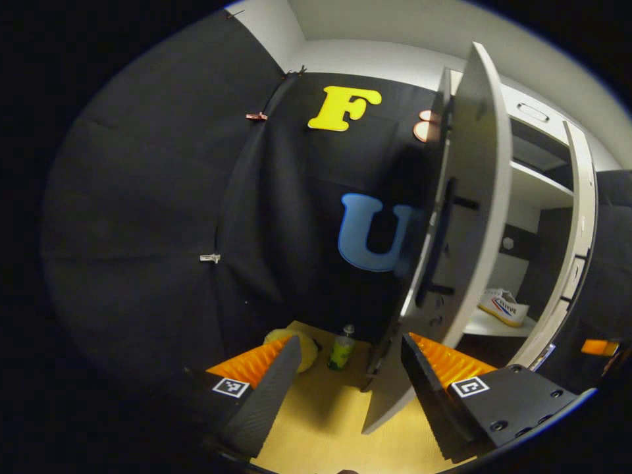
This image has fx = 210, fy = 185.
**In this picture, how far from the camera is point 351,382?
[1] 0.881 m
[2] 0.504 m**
2

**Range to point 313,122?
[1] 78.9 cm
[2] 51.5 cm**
1

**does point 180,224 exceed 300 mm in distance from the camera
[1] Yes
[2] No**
1

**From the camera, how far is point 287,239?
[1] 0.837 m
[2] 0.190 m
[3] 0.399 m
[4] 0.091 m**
1

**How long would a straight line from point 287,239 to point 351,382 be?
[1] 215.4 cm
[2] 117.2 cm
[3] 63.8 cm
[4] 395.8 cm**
3

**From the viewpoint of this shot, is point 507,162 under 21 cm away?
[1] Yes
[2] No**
1

